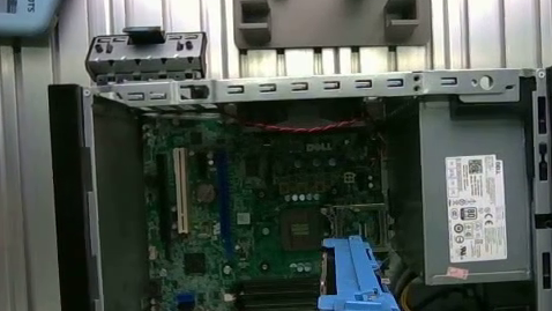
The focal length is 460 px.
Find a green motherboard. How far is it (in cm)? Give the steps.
Pixel: (269, 213)
Endpoints: (148, 232), (388, 224)
Span in pixels = √((388 − 148)² + (232 − 224)²) = 240 px
Actual span ≈ 24.5 cm
Depth = focal length × actual span / span in pixels = 460 × 24.5 / 240 = 47.0 cm
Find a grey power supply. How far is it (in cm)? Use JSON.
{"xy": [476, 201], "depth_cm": 33.4}
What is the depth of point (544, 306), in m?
0.327
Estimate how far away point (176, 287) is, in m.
0.470
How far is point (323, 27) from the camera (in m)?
0.477
